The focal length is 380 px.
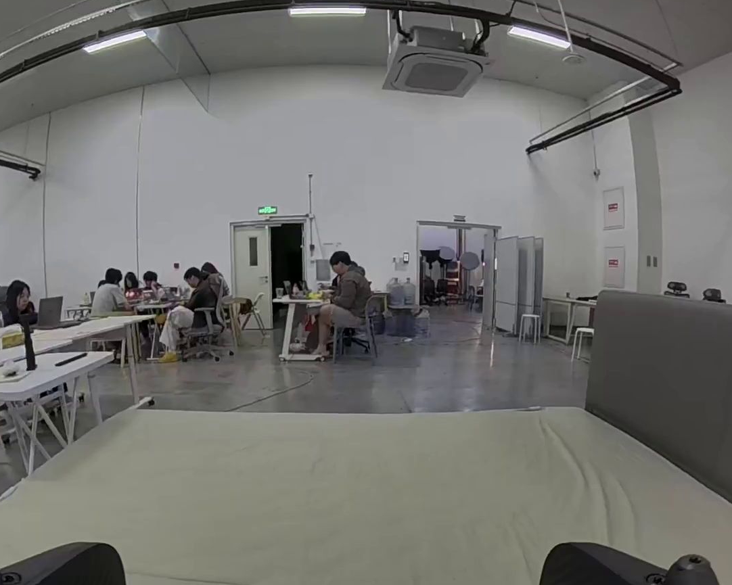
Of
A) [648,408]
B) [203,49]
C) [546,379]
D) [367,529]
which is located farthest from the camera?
[203,49]

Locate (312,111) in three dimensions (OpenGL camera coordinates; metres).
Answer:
(-0.940, 3.489, -6.879)

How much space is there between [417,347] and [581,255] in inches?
177.35

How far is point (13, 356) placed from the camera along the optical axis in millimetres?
1213

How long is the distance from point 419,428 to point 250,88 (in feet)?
24.557

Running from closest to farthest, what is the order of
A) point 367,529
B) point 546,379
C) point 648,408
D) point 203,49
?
point 367,529, point 648,408, point 546,379, point 203,49

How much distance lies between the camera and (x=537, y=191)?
726.9 centimetres

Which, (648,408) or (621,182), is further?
(621,182)

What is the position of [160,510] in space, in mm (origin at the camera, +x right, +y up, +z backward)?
(-467, -485, -693)

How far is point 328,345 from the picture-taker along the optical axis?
185.68 inches

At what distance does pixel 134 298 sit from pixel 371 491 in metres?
4.815

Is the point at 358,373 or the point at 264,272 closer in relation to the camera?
the point at 358,373

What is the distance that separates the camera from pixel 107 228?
6634mm

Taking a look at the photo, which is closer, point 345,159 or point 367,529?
point 367,529

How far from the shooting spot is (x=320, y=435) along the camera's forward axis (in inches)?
46.94

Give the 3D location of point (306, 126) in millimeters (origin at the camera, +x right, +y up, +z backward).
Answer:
(-1055, 3166, -6890)

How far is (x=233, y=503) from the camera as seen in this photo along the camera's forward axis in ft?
2.487

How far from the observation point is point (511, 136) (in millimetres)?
7183

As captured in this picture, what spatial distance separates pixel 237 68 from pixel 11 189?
233.72 inches

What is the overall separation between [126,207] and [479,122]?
7127 millimetres

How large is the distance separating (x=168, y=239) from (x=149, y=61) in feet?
11.666

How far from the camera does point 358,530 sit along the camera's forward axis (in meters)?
0.691

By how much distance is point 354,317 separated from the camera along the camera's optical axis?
4329 mm
